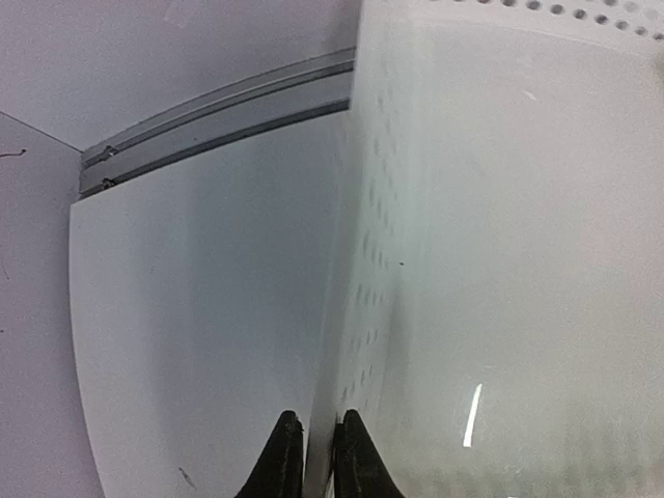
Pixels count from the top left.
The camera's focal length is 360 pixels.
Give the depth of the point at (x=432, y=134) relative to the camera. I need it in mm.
Around 160mm.
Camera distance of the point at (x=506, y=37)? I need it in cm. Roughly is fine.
Somewhere near 15cm.
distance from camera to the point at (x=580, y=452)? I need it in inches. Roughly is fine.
Somewhere near 4in.
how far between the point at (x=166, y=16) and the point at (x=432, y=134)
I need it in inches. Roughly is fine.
~6in
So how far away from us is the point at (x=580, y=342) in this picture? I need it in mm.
Around 125mm.
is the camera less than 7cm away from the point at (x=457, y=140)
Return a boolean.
False
